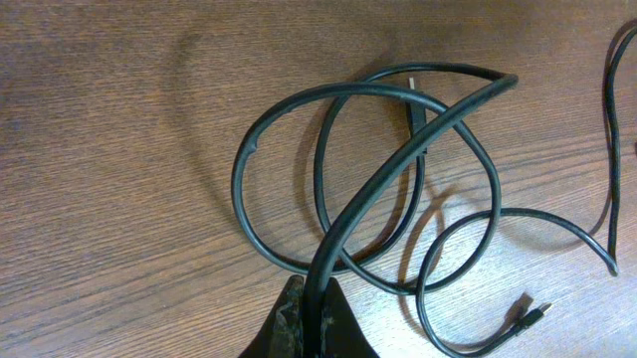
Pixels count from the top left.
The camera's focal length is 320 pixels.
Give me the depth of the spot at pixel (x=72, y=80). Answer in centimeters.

15.7 cm

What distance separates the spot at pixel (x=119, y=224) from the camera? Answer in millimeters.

167 mm

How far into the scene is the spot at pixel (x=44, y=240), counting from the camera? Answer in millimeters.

156 mm

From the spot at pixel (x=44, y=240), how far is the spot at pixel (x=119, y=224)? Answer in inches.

1.3 in

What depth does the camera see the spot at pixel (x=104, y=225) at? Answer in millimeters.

165 mm

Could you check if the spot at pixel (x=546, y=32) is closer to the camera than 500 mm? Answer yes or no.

yes

